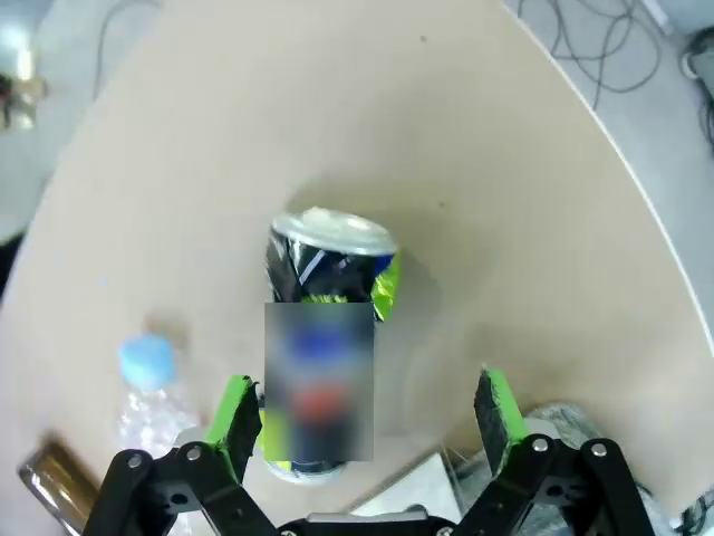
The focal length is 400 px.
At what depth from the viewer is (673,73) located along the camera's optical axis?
839 millimetres

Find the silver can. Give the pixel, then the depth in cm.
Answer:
(329, 278), 15.9 cm

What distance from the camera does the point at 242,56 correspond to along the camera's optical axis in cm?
17.9

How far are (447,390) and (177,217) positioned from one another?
0.597 feet

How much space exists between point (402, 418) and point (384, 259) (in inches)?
4.71

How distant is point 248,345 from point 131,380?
0.235 feet

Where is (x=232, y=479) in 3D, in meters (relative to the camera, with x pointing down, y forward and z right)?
(0.048, 0.085, -0.030)

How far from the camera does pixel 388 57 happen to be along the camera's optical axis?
0.578ft

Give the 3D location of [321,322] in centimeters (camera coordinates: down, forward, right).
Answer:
(1.9, 16.9, -1.5)

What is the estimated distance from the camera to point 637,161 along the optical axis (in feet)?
3.075

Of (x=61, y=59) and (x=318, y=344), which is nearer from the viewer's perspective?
(x=318, y=344)

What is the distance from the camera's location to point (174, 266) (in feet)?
0.704

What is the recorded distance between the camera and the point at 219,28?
17.4 centimetres

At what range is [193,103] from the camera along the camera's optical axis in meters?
0.187

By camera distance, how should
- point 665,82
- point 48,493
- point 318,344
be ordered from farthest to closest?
point 665,82, point 48,493, point 318,344

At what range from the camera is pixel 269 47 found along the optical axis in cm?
17.7

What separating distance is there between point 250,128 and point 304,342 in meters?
0.108

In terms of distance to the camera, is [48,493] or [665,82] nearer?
[48,493]
